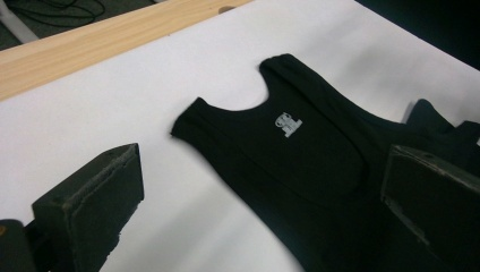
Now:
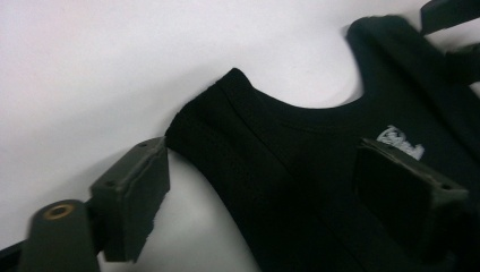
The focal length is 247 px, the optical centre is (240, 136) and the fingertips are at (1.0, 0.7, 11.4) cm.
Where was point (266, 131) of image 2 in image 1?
[218, 123]
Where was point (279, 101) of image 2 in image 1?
[223, 109]
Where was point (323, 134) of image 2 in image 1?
[247, 121]
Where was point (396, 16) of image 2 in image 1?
[287, 54]
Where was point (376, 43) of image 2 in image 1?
[274, 71]
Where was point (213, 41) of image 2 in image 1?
[186, 87]
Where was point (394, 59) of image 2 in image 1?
[285, 77]
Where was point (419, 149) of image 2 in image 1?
[299, 121]
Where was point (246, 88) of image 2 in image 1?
[205, 106]
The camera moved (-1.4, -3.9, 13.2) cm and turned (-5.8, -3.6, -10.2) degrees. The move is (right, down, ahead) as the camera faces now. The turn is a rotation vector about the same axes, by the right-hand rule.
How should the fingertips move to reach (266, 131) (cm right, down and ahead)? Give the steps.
In image 1: (218, 123)
Lens distortion: small
Without the rotation = (218, 123) rotated by (5.8, 3.6, 10.2) degrees = (238, 96)
Parallax in y = 96 - 131 = -35 px
Pixels from centre = 96 - 136 = -40 px
Depth = (focal length · move down - pixels from centre · move ahead) / parallax = (247 · (-3.9) - (-40) · 13.2) / (-35) = (-963.3 - (-528)) / (-35) = -435.3 / (-35) = 12.4 cm
Right of the camera = (x - centre x) · depth / focal length = (266 - 240) · 12.4 / 247 = 1.3 cm
Down from the camera = (y - centre y) · depth / focal length = (131 - 136) · 12.4 / 247 = -0.3 cm
Offset = (right, down, depth) - fingertips = (1.3, -0.3, 12.4) - (1.0, 0.7, 11.4) = (0.3, -1.0, 1.0) cm
Between the fingers? maybe
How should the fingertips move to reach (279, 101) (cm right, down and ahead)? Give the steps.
In image 1: (223, 109)
Lens distortion: small
Without the rotation = (223, 109) rotated by (5.8, 3.6, 10.2) degrees = (246, 82)
Parallax in x = 246 - 279 = -33 px
Pixels from centre = 246 - 240 = 6 px
Depth = (focal length · move right - pixels from centre · move ahead) / parallax = (247 · (-1.4) - 6 · 13.2) / (-33) = (-345.8 - 79.2) / (-33) = -425 / (-33) = 12.9 cm
Right of the camera = (x - centre x) · depth / focal length = (279 - 240) · 12.9 / 247 = 2.0 cm
Down from the camera = (y - centre y) · depth / focal length = (101 - 136) · 12.9 / 247 = -1.8 cm
Offset = (right, down, depth) - fingertips = (2.0, -1.8, 12.9) - (1.0, 0.7, 11.4) = (1.0, -2.5, 1.5) cm
Between the fingers? no
